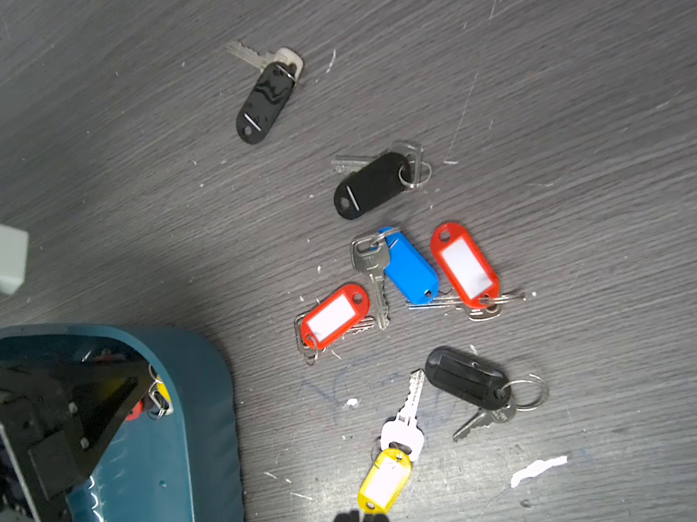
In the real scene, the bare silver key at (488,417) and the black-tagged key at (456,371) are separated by 1.2 in, point to point.
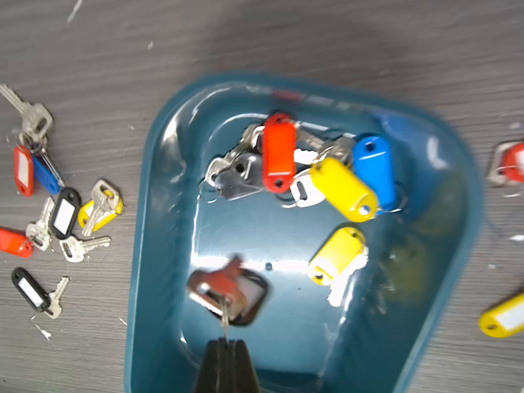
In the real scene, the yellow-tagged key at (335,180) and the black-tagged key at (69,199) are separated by 8.7 in, point to point.
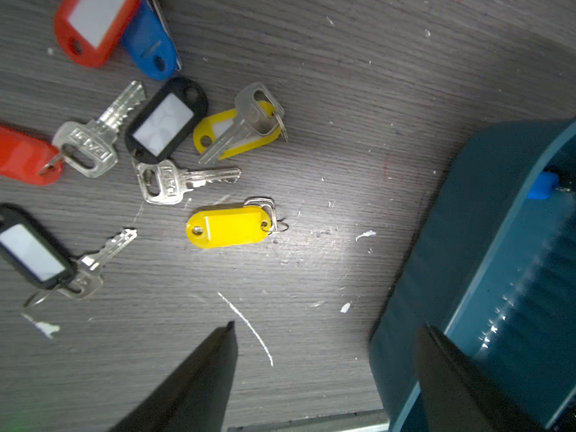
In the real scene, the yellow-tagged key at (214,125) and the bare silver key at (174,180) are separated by 1.5 in, point to point.
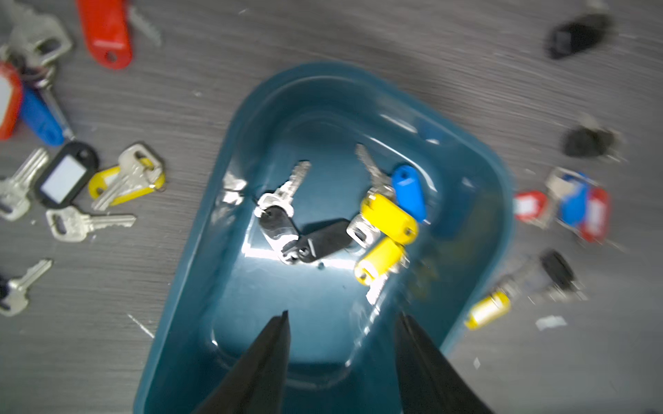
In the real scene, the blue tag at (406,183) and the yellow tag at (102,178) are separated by 8.4 in, point to point.
